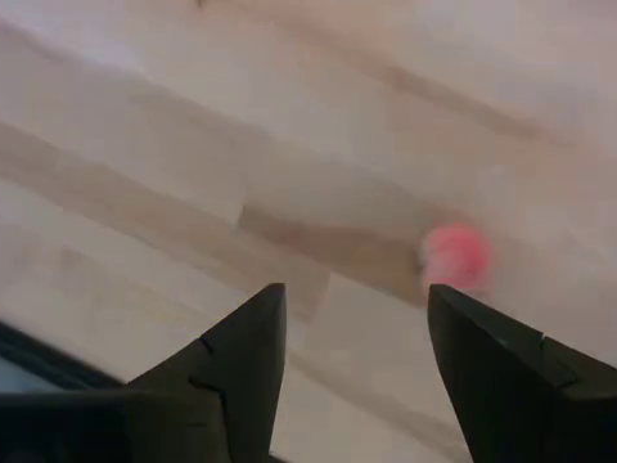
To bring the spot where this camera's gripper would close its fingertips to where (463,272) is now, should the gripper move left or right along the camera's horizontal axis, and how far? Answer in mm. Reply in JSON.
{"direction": "right", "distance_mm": 51}

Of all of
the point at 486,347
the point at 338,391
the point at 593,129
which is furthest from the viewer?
the point at 338,391

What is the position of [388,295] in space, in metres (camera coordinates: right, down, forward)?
(0.036, 0.028, 0.187)

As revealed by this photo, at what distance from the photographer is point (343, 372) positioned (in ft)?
0.65

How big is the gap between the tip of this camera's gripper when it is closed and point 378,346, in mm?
91

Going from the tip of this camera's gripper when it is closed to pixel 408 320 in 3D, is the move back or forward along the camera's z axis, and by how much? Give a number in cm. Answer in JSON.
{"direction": "forward", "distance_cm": 7.8}

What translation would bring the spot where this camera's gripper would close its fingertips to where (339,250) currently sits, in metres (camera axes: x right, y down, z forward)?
(-0.001, -0.010, 0.079)

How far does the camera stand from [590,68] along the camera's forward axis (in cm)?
15.7

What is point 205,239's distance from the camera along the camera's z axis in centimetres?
20.0

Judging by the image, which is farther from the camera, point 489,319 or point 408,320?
point 408,320

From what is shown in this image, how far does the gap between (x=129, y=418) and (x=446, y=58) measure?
0.556 ft

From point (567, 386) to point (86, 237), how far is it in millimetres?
211

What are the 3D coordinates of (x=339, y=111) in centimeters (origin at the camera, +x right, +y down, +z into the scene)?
(1.3, -5.1, 17.6)

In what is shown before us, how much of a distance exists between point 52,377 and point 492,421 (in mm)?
225

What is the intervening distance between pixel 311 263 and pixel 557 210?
0.11 m

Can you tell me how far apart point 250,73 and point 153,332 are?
134mm

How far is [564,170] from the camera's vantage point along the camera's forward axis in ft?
0.54

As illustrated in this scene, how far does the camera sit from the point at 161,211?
0.20m

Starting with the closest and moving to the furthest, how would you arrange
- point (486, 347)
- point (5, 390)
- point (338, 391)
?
point (486, 347) → point (338, 391) → point (5, 390)

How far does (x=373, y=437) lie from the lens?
20.0 centimetres

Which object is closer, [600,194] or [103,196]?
[600,194]

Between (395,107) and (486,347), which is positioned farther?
(395,107)

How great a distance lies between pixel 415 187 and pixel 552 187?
0.06m

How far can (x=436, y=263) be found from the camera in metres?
0.18

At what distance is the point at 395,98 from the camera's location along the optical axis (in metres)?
0.17

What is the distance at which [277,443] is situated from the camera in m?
0.21

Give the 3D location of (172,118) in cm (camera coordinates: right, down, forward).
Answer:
(-6.1, -5.1, 19.1)
